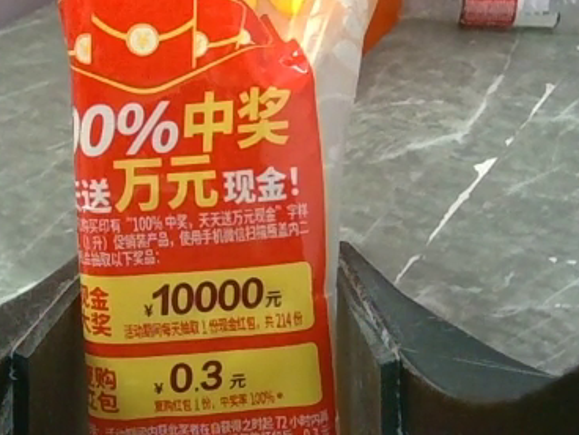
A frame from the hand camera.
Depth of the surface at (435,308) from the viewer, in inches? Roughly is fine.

16 in

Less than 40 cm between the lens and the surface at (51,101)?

nope

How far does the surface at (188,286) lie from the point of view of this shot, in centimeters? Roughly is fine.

10 cm

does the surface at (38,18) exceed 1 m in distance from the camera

nope

